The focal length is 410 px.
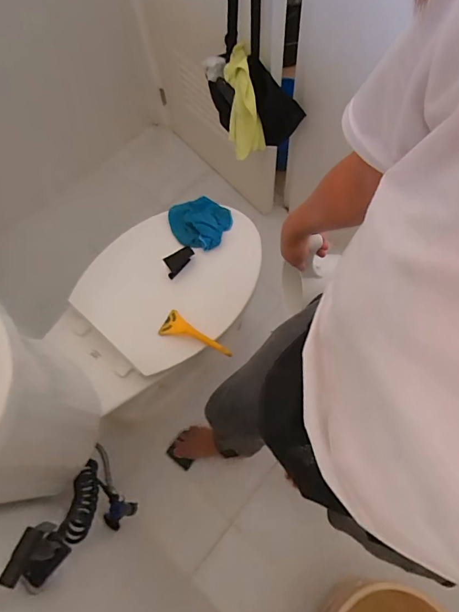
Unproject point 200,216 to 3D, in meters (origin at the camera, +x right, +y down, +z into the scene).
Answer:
(-0.069, -0.226, 0.997)

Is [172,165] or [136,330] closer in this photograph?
[136,330]

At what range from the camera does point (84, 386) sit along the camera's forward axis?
35.25 inches

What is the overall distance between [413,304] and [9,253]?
4.933ft

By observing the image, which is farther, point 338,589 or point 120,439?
point 120,439

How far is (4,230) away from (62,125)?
39.0 cm

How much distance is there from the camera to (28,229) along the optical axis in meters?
1.427

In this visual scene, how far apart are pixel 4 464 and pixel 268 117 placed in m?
0.899

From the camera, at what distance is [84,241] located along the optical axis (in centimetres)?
152.8

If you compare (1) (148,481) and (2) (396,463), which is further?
(1) (148,481)

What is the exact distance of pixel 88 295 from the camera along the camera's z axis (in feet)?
3.087

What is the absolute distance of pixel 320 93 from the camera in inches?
43.79

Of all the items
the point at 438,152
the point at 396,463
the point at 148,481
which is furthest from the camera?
the point at 148,481

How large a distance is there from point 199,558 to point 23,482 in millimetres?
569

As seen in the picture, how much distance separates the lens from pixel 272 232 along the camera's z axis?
4.514 feet

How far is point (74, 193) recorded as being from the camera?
142.4 cm

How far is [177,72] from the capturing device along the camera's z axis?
137.6 centimetres

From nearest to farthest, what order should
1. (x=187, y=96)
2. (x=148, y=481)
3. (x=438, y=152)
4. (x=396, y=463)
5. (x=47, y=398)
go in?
(x=438, y=152)
(x=396, y=463)
(x=47, y=398)
(x=148, y=481)
(x=187, y=96)

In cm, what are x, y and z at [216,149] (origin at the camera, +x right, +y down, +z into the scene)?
(-4.7, -59.7, 149.4)

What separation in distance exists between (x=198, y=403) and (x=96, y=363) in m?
0.403

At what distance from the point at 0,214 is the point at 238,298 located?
2.982 ft

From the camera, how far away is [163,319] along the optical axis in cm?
92.0

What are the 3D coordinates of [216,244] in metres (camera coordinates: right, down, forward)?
(-0.028, -0.155, 0.986)
